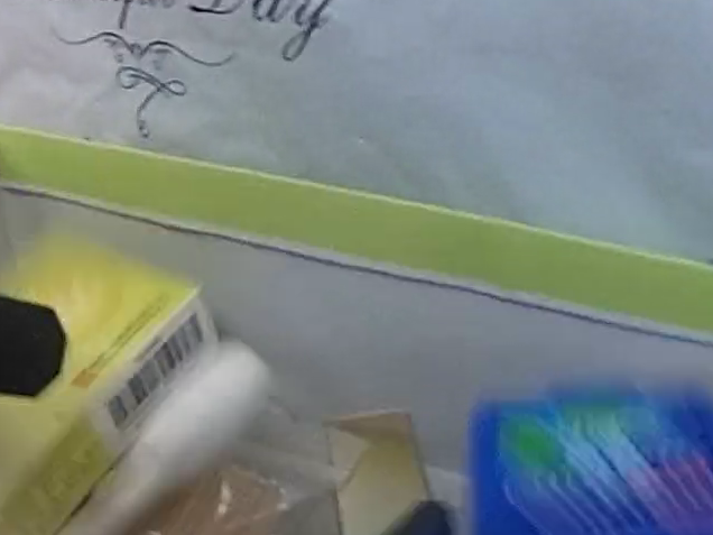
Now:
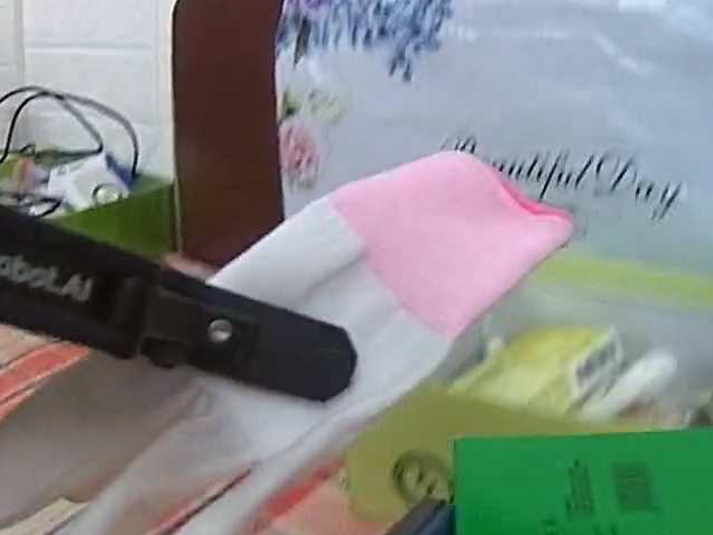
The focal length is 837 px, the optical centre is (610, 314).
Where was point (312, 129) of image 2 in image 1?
out of view
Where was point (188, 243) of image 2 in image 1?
out of view
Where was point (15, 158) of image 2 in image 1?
out of view
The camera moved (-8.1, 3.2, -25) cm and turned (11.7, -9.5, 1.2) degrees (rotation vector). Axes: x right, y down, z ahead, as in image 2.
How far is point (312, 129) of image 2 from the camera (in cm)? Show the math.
Match in image 1: out of view, so can't triangulate
Depth by eye ≈ 58.7 cm
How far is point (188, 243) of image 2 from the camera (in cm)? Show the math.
Match in image 1: out of view, so can't triangulate
Depth by eye ≈ 71.5 cm
